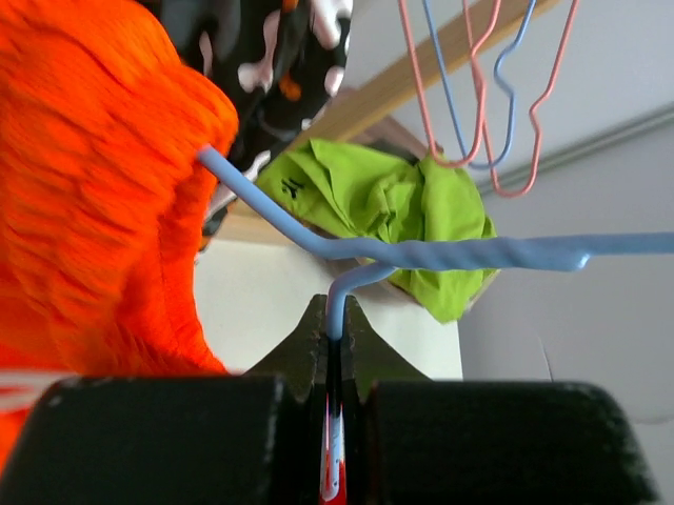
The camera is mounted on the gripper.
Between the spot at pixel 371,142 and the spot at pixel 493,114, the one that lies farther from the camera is the spot at pixel 493,114.
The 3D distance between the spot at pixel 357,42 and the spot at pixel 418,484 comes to 741 millimeters.
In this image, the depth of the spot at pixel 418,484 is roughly 29 millimeters.
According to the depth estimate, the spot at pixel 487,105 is 800 millimeters from the camera.
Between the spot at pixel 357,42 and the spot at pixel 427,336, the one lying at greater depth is the spot at pixel 427,336.
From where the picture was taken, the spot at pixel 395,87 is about 460 millimeters away.
